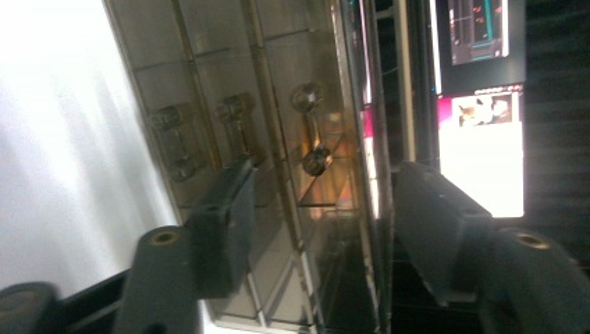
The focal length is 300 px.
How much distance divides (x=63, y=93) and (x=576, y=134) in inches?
84.98

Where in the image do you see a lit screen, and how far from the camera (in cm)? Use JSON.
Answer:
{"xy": [480, 105], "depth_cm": 148.5}

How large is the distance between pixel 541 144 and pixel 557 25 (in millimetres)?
591

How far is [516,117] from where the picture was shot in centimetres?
149.2

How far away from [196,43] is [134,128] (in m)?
0.052

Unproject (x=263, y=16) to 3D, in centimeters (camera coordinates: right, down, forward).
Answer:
(-1.2, -5.7, 11.4)

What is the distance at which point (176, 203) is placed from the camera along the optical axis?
16.1cm

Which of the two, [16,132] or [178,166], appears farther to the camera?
[178,166]

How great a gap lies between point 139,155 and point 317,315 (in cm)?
11.9

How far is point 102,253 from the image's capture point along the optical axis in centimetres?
12.7

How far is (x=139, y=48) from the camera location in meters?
0.135

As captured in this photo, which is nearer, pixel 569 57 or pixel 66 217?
pixel 66 217

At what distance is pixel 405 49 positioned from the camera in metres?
1.026

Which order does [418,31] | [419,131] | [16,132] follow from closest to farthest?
[16,132]
[418,31]
[419,131]

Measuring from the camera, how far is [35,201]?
10.5cm

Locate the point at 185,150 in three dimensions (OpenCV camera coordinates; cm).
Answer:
(-5.3, -0.8, 14.7)

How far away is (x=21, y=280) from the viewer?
0.101 m

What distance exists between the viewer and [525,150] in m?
1.662
